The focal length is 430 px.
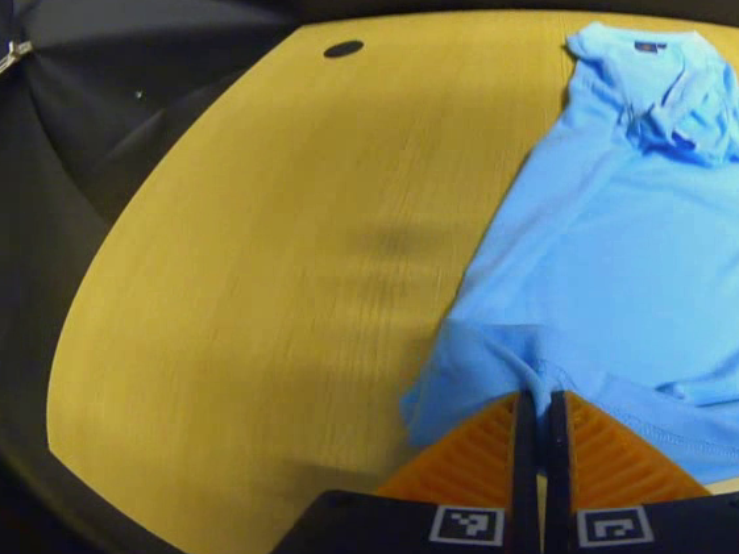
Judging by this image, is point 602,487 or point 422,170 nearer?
point 602,487

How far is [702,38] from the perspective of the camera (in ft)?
1.007

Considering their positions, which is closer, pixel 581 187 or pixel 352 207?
pixel 581 187

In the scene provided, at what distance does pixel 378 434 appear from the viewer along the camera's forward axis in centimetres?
21.0

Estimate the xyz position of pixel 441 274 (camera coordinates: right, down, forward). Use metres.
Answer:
(0.043, -0.002, 0.251)

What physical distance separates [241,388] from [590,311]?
0.214 metres

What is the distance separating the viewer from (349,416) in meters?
0.221

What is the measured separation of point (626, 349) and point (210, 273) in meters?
0.290

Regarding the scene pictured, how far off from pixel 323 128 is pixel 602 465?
38.2 cm

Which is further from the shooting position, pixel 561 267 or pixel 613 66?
pixel 613 66

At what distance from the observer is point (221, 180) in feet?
1.259

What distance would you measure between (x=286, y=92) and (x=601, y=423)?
0.488 m

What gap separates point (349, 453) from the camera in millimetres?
210

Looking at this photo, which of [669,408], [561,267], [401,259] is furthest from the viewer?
[401,259]

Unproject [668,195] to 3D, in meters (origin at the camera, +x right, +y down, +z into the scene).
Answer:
(0.188, -0.056, 0.214)

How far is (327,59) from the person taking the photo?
48.6 cm

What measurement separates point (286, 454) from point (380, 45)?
51.0 cm

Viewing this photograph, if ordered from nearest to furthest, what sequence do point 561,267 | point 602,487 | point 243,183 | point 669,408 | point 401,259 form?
point 602,487 < point 669,408 < point 561,267 < point 401,259 < point 243,183

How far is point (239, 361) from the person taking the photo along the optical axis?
0.264 metres

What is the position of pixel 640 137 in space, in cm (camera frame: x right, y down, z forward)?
(18.7, -11.2, 23.6)

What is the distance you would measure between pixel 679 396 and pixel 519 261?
0.121 m

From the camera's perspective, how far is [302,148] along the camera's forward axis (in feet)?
1.230

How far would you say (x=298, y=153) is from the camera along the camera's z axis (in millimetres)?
373
